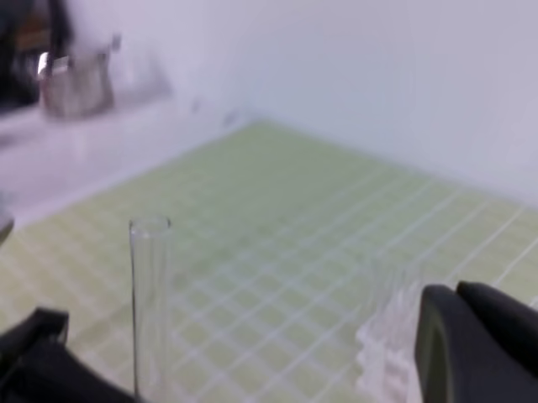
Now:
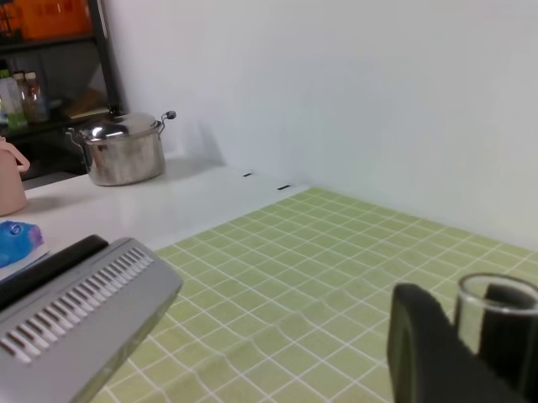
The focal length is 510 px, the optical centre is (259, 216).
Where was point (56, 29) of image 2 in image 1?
out of view
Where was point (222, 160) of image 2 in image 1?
[170, 86]
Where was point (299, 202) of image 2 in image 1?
[241, 130]
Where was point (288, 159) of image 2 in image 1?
[231, 87]
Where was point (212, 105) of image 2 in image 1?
[154, 33]
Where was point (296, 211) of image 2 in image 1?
[237, 140]
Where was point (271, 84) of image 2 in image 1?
[208, 11]
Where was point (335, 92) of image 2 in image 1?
[268, 20]
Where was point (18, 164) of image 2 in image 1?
out of view
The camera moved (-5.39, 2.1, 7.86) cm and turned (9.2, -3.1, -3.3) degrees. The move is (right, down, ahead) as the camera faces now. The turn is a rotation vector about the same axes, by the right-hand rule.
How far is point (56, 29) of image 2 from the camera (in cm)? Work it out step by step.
In image 1: out of view, so can't triangulate
Depth ~ 175.7 cm
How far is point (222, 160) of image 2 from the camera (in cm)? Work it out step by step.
In image 1: (170, 86)
Lens distortion: small
Without the rotation = (170, 86) rotated by (-9.2, 3.1, 3.3) degrees = (205, 167)
Shift in x = 205 - 222 = -17 px
Pixels from centre = 205 - 259 = -54 px
Depth = (focal length * move right - pixels from centre * move ahead) / shift = (510 * (-5.39) - (-54) * 7.86) / (-17) = (-2748.9 - (-424.44)) / (-17) = -2324.46 / (-17) = 136.7 cm
